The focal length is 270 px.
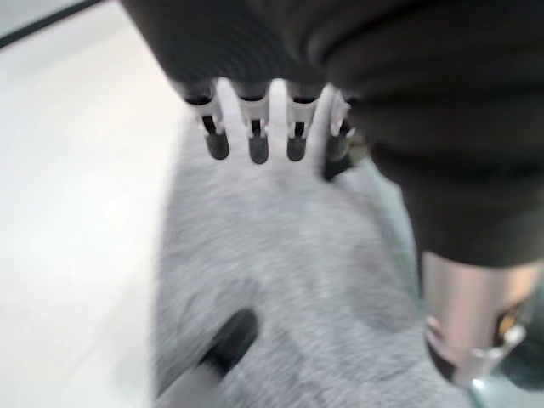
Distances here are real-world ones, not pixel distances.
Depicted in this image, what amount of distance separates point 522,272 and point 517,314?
3.9 cm

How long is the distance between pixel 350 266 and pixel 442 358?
1.588 feet

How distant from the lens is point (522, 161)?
0.064m

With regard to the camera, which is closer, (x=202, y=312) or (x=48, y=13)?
(x=202, y=312)

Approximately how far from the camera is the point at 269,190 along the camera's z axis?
70.6cm

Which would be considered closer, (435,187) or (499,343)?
(435,187)

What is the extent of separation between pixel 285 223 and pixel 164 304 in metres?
0.332

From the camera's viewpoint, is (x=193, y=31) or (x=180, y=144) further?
(x=180, y=144)

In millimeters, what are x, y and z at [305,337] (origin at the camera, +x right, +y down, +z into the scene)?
(59, 257, 588)

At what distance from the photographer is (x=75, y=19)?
878 mm

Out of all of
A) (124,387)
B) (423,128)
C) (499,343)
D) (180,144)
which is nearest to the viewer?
(423,128)

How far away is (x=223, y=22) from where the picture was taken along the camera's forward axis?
2.44 inches

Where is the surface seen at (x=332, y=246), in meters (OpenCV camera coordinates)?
(0.135, 0.066, 0.665)

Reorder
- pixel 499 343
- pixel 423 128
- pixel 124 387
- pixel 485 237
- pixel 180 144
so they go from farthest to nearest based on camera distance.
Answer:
1. pixel 180 144
2. pixel 124 387
3. pixel 499 343
4. pixel 485 237
5. pixel 423 128

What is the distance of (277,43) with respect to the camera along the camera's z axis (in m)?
0.066

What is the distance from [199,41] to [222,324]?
1.928 ft

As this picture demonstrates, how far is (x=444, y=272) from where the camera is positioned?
0.119m

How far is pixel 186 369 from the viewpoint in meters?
0.548

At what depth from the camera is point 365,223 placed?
2.279ft

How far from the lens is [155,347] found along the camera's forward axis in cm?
56.1

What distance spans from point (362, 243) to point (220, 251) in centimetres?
35.2

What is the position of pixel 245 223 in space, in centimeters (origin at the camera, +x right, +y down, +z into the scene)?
(-8.4, 0.7, 66.9)

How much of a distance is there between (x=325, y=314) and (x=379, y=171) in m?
0.595
